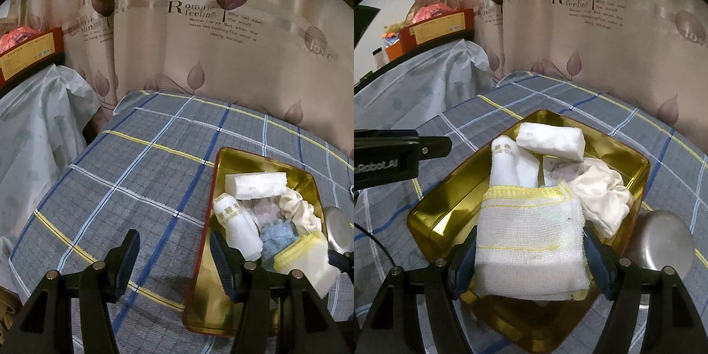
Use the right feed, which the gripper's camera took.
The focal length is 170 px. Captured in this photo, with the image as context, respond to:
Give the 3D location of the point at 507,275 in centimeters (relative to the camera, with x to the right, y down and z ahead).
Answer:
(-1.3, 5.2, 7.8)

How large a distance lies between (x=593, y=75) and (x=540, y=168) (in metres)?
0.342

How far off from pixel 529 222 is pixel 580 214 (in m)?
0.032

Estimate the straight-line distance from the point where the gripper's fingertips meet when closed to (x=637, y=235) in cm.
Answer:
10.2

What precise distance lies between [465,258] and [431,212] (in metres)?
0.113

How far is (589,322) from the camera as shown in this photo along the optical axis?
0.108 metres

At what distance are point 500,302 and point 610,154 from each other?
0.726 ft

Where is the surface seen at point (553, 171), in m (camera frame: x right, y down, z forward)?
(0.029, -0.007, 0.210)

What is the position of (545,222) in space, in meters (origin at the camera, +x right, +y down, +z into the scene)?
(0.008, 0.027, 0.096)

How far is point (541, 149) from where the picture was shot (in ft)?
0.571

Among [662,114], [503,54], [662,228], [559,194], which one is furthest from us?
[503,54]

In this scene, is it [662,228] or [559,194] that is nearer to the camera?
[559,194]

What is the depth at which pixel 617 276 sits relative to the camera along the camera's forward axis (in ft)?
0.202

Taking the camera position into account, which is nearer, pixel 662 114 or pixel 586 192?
pixel 586 192

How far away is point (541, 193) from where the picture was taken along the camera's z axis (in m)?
0.106

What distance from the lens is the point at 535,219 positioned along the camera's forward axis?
9.7 cm

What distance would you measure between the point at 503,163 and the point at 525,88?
0.316m

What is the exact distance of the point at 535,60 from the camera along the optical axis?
46.0 cm

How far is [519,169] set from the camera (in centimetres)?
17.7

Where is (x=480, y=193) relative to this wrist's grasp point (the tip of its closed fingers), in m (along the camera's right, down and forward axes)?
(-0.065, -0.022, 0.073)

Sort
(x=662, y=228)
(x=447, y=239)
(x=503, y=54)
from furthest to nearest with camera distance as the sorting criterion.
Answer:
(x=503, y=54) > (x=447, y=239) > (x=662, y=228)

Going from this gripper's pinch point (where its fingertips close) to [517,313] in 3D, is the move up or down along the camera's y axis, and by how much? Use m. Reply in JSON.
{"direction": "down", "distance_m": 0.084}

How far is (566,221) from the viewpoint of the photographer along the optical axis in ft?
0.312

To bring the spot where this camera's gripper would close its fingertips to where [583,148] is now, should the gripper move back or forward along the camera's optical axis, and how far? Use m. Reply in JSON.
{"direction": "forward", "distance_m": 0.044}

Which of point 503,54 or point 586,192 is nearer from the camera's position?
point 586,192

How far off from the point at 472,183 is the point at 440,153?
0.077 meters

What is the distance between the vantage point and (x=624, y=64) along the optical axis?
281 mm
